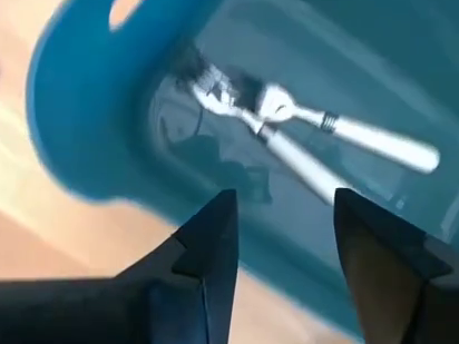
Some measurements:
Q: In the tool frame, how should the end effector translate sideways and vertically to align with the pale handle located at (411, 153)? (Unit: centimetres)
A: The gripper should go 10.7 centimetres right and 4.0 centimetres down.
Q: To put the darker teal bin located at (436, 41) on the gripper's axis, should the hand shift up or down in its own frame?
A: It's up.
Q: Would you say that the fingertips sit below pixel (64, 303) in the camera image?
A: No.
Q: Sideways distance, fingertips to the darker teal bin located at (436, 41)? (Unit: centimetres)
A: Close to 10.3 centimetres right.
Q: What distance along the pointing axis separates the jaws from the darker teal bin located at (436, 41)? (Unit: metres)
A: 0.134 metres more.
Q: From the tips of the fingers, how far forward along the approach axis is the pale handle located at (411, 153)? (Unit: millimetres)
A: Estimated 150 millimetres.
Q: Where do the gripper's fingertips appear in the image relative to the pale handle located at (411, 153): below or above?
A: The gripper's fingertips appear below the pale handle located at (411, 153) in the image.
